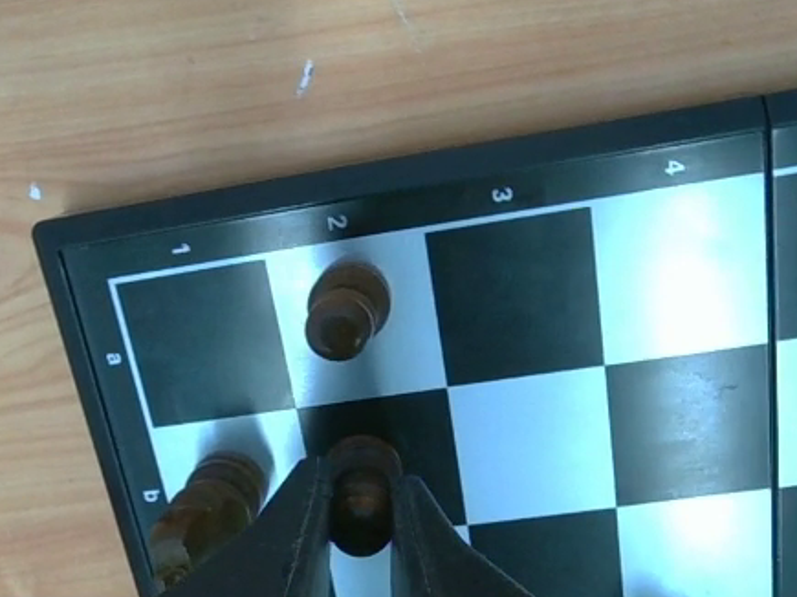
Q1. gripper axis vs the board at 737,378: inside 3cm? Yes or no?
A1. no

Q2. how far till the fingertips are even with the board at 737,378
Give it in cm. Digits only.
A2. 2.2

